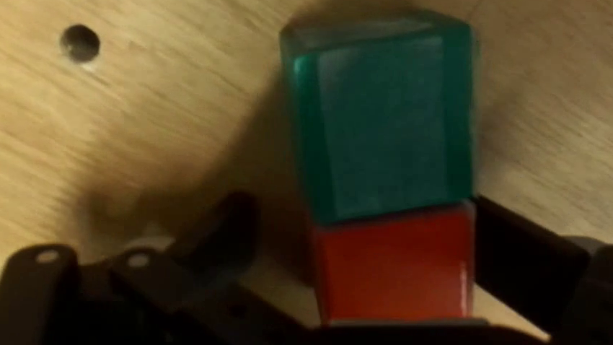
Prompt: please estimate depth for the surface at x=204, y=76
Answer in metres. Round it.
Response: Approximately 0.13 m.

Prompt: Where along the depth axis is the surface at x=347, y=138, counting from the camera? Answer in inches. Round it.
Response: 4 in or so.

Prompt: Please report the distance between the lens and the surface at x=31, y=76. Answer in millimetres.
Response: 125 mm.

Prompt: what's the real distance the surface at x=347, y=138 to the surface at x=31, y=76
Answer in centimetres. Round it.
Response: Around 8 cm, point to point.

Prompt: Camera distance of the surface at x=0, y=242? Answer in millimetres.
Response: Somewhere near 142 mm.

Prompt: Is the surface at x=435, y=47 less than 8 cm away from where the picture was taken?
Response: No

